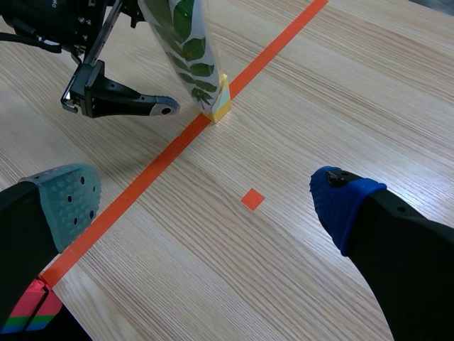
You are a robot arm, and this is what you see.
Query: Report the depth value at the small orange-red tape square. (Unit: meters)
Result: approximately 0.318m
Query: Quick check: width of the small orange-red tape square (meters)?
Result: approximately 0.020m
Query: How far is the small orange-red tape square at column 252, row 198 from the small yellow block at column 220, row 104 (meters)?
Result: approximately 0.120m
